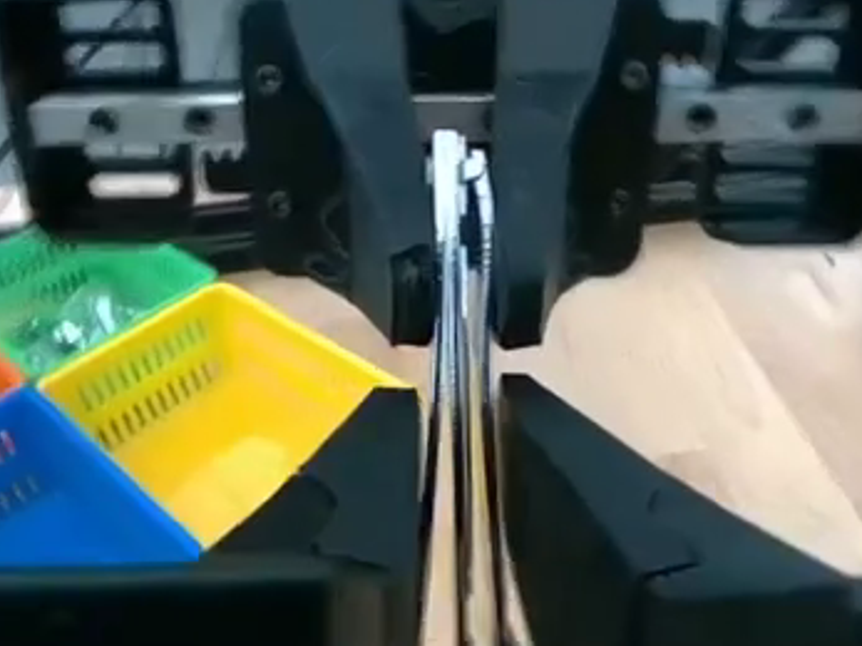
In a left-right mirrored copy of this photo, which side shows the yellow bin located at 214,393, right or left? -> right
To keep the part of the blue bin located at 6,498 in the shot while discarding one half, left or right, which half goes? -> right
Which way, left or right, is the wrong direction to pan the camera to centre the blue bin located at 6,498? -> right
